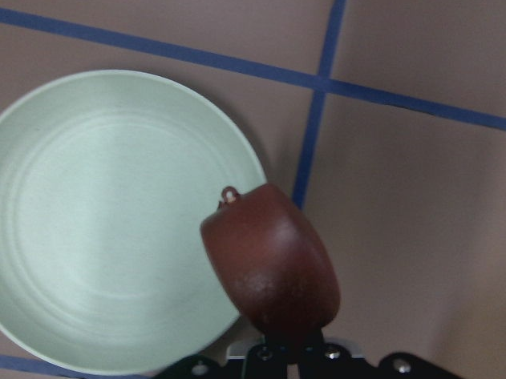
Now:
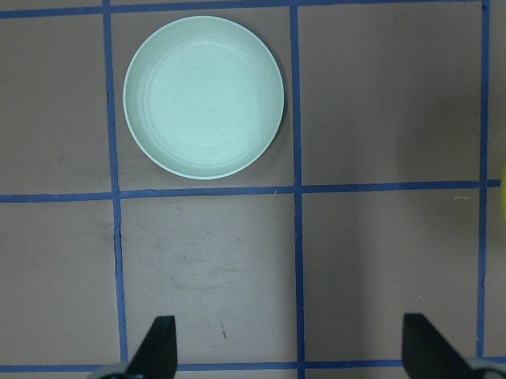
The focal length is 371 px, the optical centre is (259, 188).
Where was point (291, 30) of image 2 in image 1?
[306, 130]
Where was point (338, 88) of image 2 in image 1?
[362, 245]
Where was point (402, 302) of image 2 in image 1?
out of view
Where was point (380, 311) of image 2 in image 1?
out of view
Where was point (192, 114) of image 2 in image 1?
[96, 238]
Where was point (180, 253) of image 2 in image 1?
out of view
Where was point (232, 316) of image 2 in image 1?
out of view
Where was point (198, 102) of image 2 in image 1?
[112, 220]
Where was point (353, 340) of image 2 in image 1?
out of view
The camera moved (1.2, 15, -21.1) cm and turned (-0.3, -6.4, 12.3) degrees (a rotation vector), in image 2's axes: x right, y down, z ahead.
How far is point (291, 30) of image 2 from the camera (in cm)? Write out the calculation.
Same point in image 1: (306, 130)
Lens distortion: small
Without the rotation = (306, 130) rotated by (0.3, 6.4, -12.3) degrees = (335, 114)
Shift in y = 114 - 30 = 84 px
Pixels from centre = 114 - 188 = -74 px
Depth = (focal length * move down - pixels from centre * move ahead) / shift = (371 * 15 - (-74) * (-21.1)) / 84 = (5565 - 1561.4) / 84 = 4003.6 / 84 = 47.7 cm
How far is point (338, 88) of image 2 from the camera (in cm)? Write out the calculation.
Same point in image 1: (362, 245)
Lens distortion: small
Without the rotation = (362, 245) rotated by (0.3, 6.4, -12.3) degrees = (418, 217)
Shift in y = 217 - 88 = 129 px
Pixels from centre = 217 - 188 = 29 px
Depth = (focal length * move down - pixels from centre * move ahead) / shift = (371 * 15 - 29 * (-21.1)) / 129 = (5565 - (-611.9)) / 129 = 6176.9 / 129 = 47.9 cm
